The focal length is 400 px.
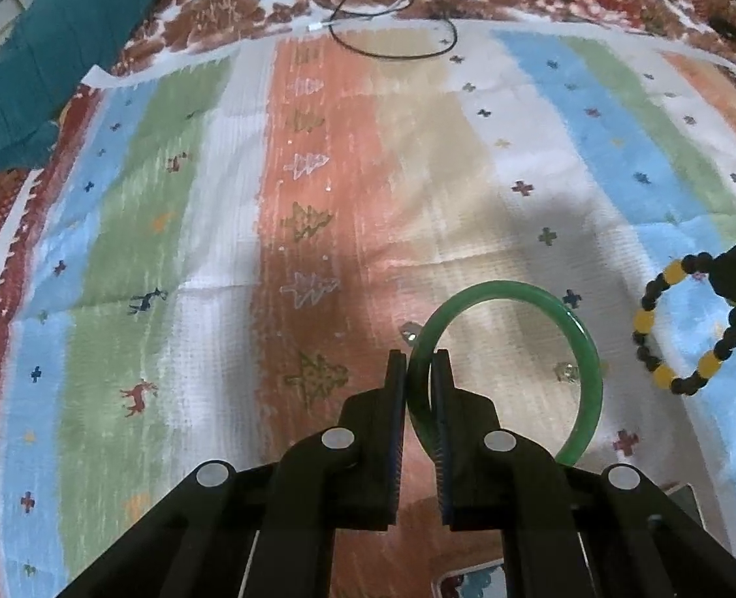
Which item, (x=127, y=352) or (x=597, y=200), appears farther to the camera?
(x=597, y=200)

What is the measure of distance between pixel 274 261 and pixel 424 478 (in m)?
0.188

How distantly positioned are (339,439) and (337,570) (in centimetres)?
16.8

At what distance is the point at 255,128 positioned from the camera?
384 mm

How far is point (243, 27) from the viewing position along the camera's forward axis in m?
0.523

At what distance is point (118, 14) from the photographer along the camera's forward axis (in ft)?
1.631

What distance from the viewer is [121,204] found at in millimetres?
350

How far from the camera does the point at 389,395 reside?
3.83 inches

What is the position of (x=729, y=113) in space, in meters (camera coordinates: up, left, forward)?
(0.292, -0.576, 0.396)

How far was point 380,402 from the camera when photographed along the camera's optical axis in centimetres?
9.5

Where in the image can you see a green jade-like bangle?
(590, 358)

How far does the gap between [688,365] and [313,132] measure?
15.67 inches

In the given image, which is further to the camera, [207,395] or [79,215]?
[79,215]

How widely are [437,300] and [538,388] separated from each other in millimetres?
93

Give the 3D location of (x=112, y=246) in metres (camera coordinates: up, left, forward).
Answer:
(0.044, 0.245, 0.324)

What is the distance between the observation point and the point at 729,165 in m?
0.338

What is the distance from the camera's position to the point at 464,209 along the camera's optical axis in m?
0.319

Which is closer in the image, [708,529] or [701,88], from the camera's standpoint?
[708,529]
